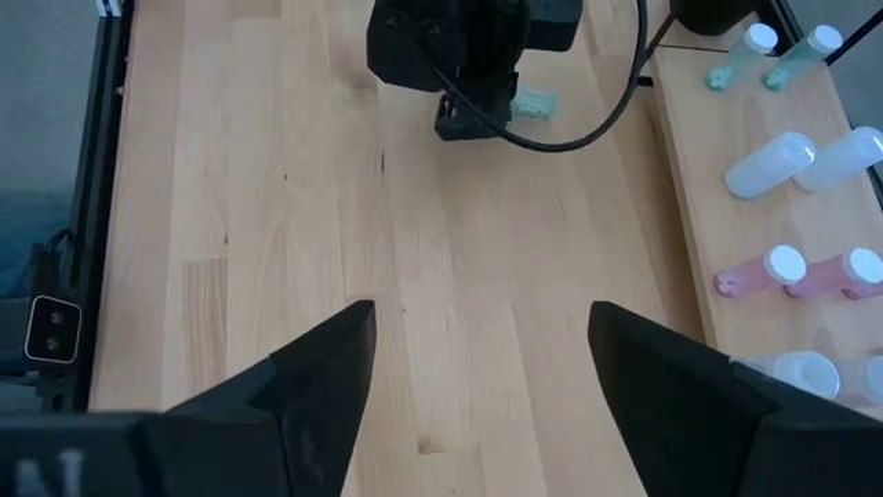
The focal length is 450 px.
<question>How far across, left or right, is the white translucent bottle at column 759, row 40 from the jaws in centimetres?</question>
<answer>Right: 26.3cm.</answer>
<question>if the hand moves 48cm straight ahead, does it still fall short of the white translucent bottle at column 759, row 40
Reply YES or NO.</question>
<answer>NO.</answer>
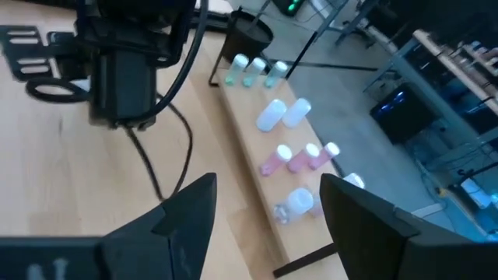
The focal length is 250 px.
<question>if the hand moves 30cm straight ahead, does it still fall short of the white translucent bottle at column 257, row 67
Reply YES or NO.</question>
<answer>YES.</answer>
